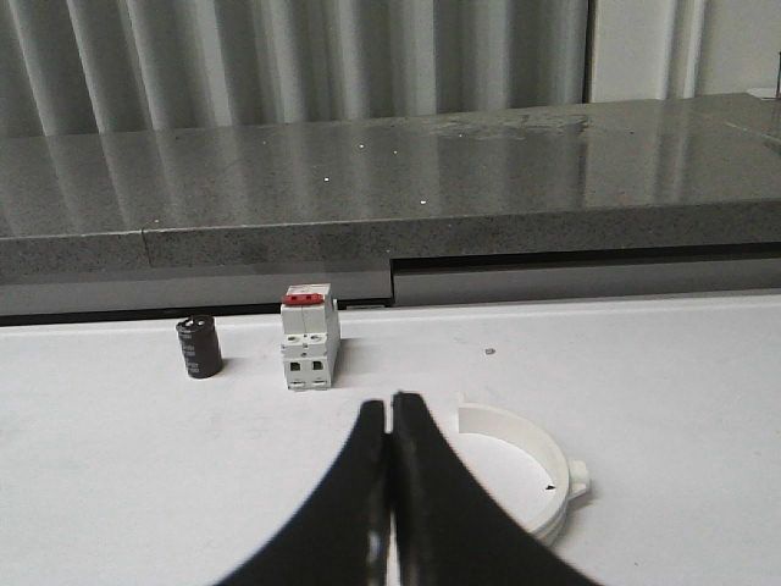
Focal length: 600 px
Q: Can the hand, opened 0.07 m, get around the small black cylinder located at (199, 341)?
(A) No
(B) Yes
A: (B)
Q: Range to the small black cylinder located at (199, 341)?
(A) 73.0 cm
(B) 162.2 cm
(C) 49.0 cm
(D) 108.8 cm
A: (C)
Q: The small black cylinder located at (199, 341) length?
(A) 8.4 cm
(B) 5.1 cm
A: (B)
